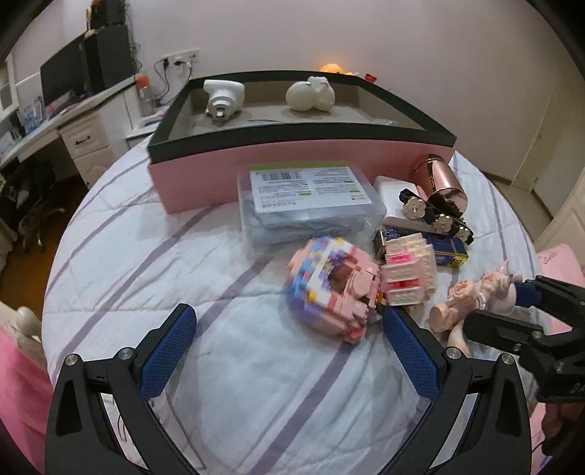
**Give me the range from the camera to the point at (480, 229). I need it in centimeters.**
16.5

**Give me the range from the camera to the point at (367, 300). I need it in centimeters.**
10.1

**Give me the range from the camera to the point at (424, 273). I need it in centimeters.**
10.2

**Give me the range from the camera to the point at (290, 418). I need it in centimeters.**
8.0

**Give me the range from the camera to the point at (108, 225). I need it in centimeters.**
14.5

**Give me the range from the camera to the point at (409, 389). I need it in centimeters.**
8.7

